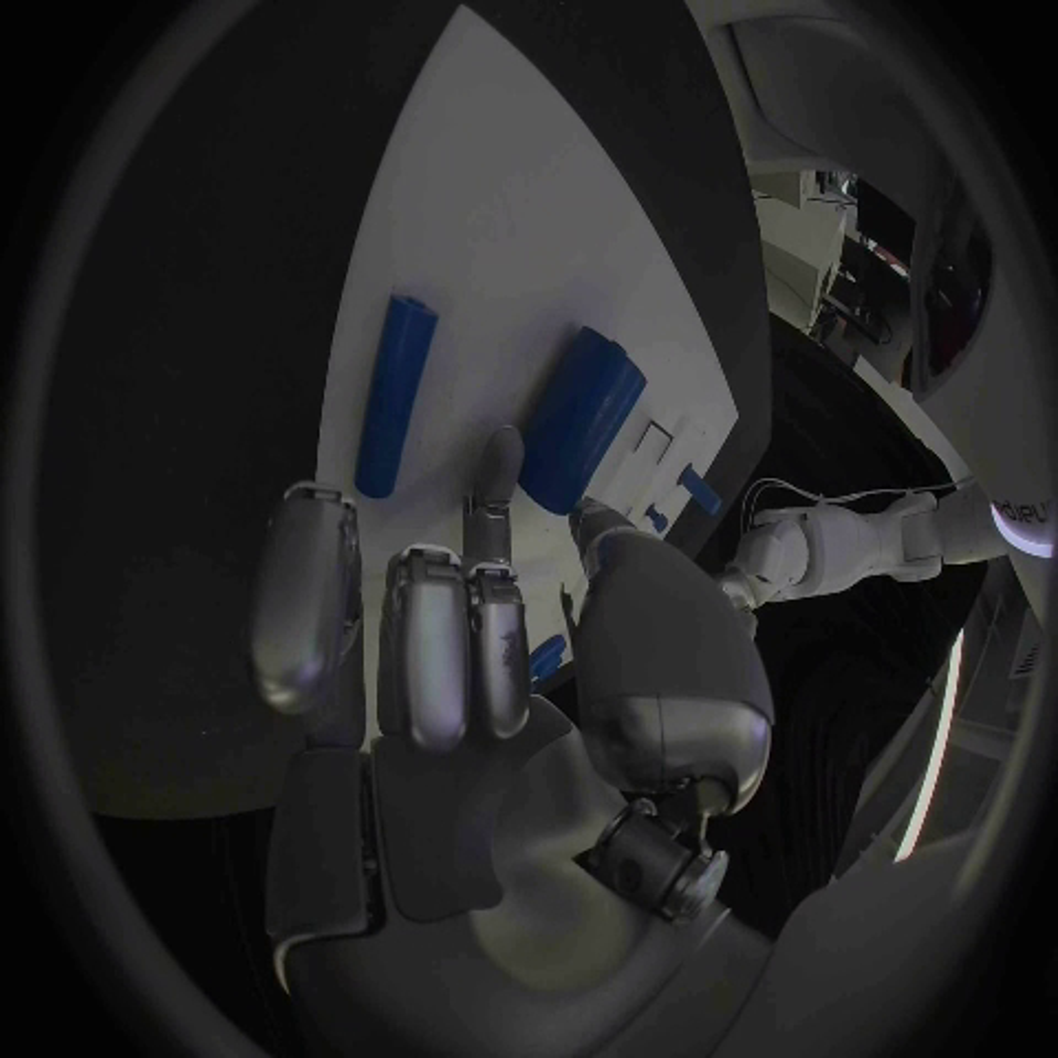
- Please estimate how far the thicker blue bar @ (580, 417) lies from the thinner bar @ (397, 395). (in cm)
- approximately 6.5 cm
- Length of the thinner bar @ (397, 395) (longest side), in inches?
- approximately 1.9 in
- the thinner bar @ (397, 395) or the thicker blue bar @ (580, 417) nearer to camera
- the thinner bar
